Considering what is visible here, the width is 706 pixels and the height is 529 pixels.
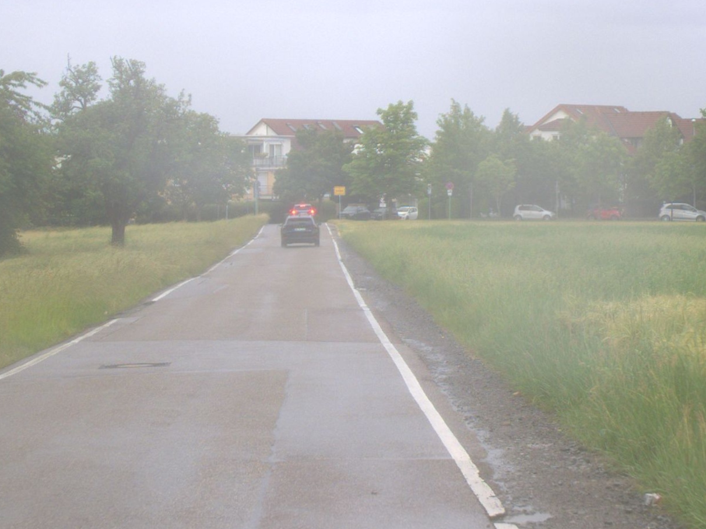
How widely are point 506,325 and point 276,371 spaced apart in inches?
161

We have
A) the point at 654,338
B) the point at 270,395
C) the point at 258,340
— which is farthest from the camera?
the point at 258,340

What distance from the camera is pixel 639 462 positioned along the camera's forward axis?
38.6ft

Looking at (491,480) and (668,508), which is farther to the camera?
(491,480)

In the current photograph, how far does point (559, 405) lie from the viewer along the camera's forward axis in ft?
51.9

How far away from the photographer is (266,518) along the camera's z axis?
1047 centimetres

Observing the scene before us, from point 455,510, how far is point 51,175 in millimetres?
63824

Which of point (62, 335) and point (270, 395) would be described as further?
point (62, 335)

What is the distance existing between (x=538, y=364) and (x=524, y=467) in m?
5.55

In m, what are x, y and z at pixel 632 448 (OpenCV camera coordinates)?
(1.69, 1.11, 12.08)

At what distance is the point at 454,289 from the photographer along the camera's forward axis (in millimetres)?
34821

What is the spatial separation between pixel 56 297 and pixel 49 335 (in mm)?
928

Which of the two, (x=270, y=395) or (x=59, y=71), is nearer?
(x=270, y=395)

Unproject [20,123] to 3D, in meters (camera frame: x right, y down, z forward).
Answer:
(-11.69, -4.95, 70.06)

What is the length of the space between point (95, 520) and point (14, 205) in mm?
64199

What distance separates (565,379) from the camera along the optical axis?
16360mm

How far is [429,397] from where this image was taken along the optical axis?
1707 cm

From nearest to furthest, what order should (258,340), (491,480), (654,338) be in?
1. (491,480)
2. (654,338)
3. (258,340)

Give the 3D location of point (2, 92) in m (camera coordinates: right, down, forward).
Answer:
(-12.30, -6.00, 69.80)

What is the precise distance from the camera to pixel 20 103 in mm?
71334

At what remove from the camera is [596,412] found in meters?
14.1

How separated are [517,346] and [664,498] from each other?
10572 mm

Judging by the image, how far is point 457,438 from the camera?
45.7 ft
